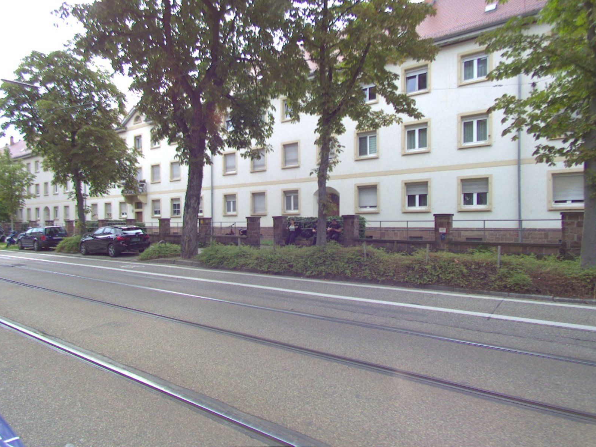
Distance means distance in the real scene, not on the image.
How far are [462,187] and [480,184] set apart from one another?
79cm

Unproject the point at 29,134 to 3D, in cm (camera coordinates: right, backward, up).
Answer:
(-1479, -1966, 477)

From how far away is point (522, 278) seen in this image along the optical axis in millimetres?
7926

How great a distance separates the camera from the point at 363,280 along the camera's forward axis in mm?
9657

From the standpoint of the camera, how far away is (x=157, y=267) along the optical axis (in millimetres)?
12951

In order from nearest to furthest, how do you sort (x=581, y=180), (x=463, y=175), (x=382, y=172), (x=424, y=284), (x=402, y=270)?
(x=424, y=284), (x=402, y=270), (x=581, y=180), (x=463, y=175), (x=382, y=172)

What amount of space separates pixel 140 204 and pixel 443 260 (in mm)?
31293

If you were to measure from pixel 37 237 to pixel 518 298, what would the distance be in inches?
941

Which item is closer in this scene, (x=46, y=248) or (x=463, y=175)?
(x=463, y=175)

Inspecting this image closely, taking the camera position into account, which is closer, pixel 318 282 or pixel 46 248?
pixel 318 282

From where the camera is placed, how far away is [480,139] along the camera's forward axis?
18661mm

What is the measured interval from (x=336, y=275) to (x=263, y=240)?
1261cm

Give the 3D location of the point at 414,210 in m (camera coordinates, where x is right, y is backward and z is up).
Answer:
(6.17, -20.10, 0.69)

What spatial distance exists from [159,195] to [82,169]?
1116cm

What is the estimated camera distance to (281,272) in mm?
11034

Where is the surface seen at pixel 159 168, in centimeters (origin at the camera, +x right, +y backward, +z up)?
(-1215, -3190, 464)

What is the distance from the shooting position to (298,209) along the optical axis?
23.9 m

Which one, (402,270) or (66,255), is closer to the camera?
(402,270)

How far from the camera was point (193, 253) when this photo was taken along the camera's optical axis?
14.6 metres

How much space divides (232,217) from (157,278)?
56.5 feet

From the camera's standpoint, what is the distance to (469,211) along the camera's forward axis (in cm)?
1850

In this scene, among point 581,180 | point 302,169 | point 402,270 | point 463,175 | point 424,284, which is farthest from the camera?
point 302,169

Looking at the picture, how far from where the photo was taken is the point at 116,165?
1859 cm
